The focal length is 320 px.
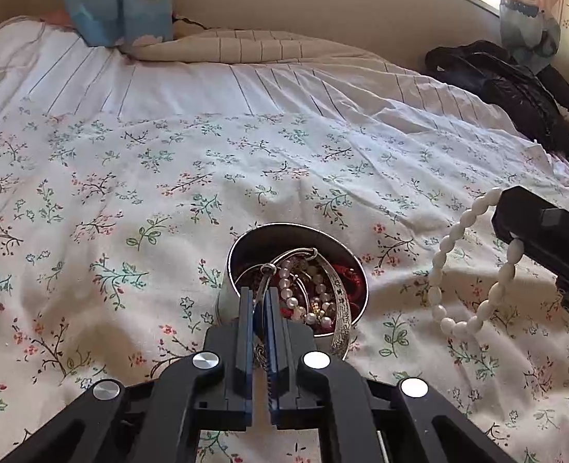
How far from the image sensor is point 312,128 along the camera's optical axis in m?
0.49

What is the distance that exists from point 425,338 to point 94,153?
413 millimetres

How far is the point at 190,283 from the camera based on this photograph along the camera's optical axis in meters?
0.23

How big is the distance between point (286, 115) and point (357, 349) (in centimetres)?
41.9

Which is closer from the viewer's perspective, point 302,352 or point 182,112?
point 302,352

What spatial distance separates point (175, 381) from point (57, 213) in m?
0.29

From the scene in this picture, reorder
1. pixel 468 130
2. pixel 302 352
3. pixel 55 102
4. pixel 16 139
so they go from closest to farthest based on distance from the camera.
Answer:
pixel 302 352 < pixel 16 139 < pixel 55 102 < pixel 468 130

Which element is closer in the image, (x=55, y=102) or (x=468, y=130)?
(x=55, y=102)

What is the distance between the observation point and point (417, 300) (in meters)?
0.25

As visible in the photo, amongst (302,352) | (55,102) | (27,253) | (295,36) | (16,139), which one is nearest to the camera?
(302,352)

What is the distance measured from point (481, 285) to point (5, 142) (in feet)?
2.04

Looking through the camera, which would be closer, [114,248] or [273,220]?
[114,248]

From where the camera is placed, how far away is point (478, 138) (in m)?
0.61

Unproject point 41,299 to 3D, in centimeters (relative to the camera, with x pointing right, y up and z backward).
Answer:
(-18.9, -5.7, -19.4)

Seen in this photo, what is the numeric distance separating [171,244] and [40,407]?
160 millimetres

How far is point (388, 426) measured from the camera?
68 mm

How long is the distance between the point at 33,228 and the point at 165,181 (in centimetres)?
14.9

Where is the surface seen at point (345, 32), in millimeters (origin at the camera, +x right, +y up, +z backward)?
(222, 667, -919)

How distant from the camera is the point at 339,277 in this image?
0.23 metres

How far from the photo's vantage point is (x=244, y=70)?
683 millimetres

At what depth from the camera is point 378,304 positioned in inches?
9.88

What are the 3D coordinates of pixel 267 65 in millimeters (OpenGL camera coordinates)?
(-36, 423, -737)

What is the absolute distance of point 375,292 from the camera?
255mm
